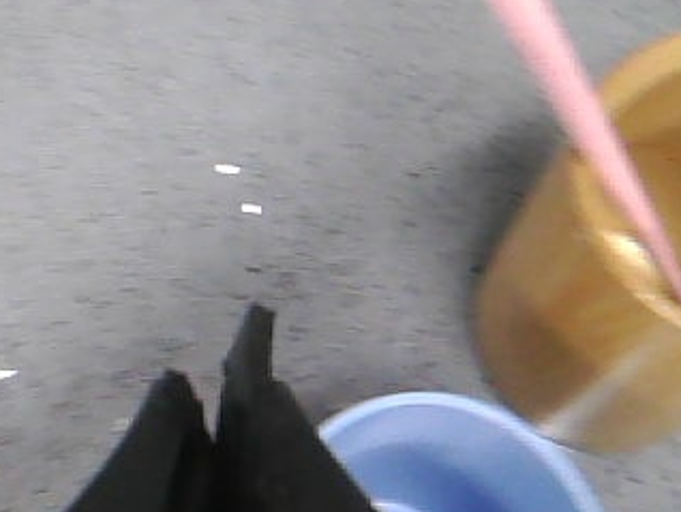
Tell me the distance from the viewpoint to the point at (5, 97). Report lengths in inches. Use a full sentence. -> The point at (5, 97) appears at a camera distance of 15.1 inches.
Tell me the distance from the viewpoint to the point at (204, 181). Report lengths in inches. Use a full sentence. -> The point at (204, 181) appears at a camera distance of 14.9 inches.
Tell me the distance from the viewpoint to the point at (300, 277). Report lengths in inches. Use a full sentence. -> The point at (300, 277) appears at a camera distance of 14.5 inches.
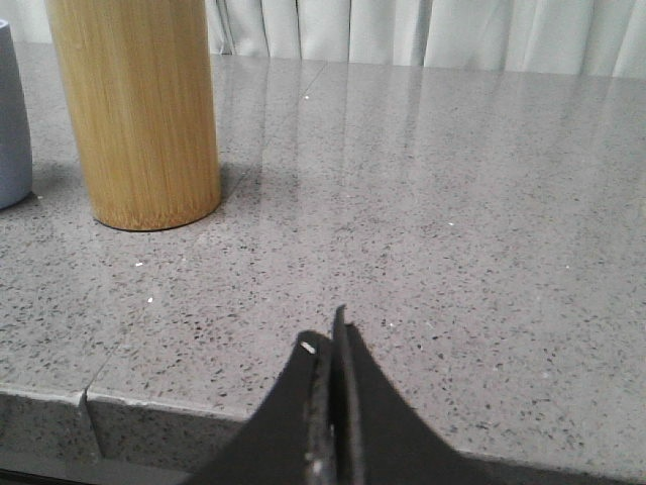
Tell me the distance from the viewpoint to the point at (95, 315). Report lengths in inches. Use a full sentence. -> The point at (95, 315) appears at a camera distance of 9.0 inches.
Tell me the distance from the viewpoint to the point at (147, 195). Report lengths in inches. Use a full sentence. -> The point at (147, 195) appears at a camera distance of 11.2 inches.
Tell me the distance from the viewpoint to the point at (434, 139). Report lengths in inches. Use a full sentence. -> The point at (434, 139) appears at a camera distance of 17.7 inches.
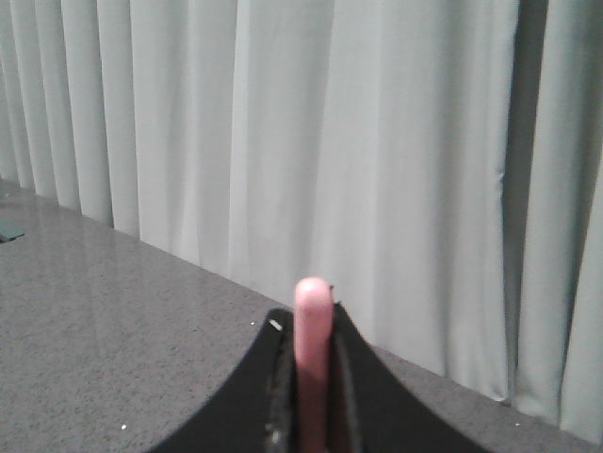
Tell me the distance from the viewpoint to the point at (256, 226). Report lengths in inches. Use a full sentence. -> The point at (256, 226) appears at a camera distance of 32.3 inches.
Tell me the distance from the viewpoint to the point at (381, 413). Report lengths in inches. Use a full sentence. -> The point at (381, 413) appears at a camera distance of 2.7 inches.
Tell me the distance from the viewpoint to the point at (363, 407). Report lengths in inches. Use a full sentence. -> The point at (363, 407) appears at a camera distance of 2.8 inches.
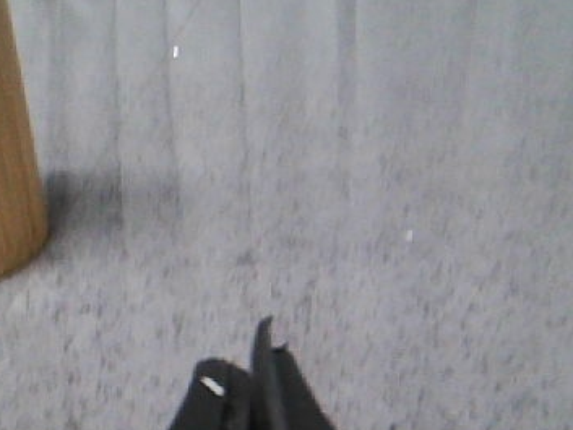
Tell me the distance from the viewpoint to the point at (379, 263). Report lengths in inches. Use a full sentence. -> The point at (379, 263) appears at a camera distance of 12.0 inches.
Tell me the distance from the viewpoint to the point at (172, 239). Report lengths in inches. Use a full sentence. -> The point at (172, 239) appears at a camera distance of 12.9 inches.
Tell me the distance from the viewpoint to the point at (312, 315). Report lengths in inches. Use a full sentence. -> The point at (312, 315) appears at a camera distance of 10.9 inches.
